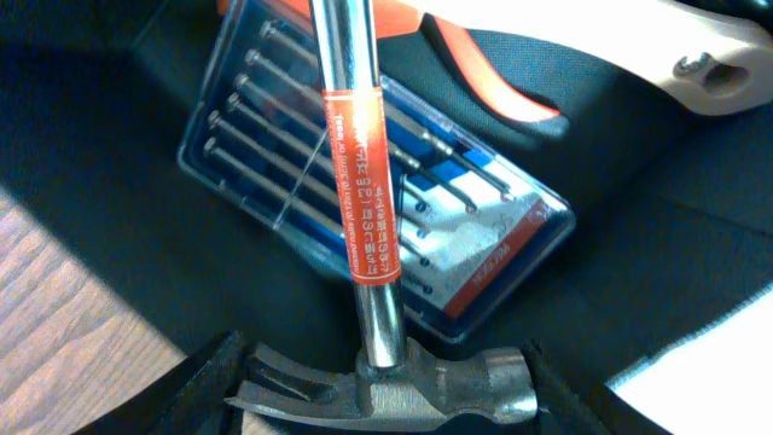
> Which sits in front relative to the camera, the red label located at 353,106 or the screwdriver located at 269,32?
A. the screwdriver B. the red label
B
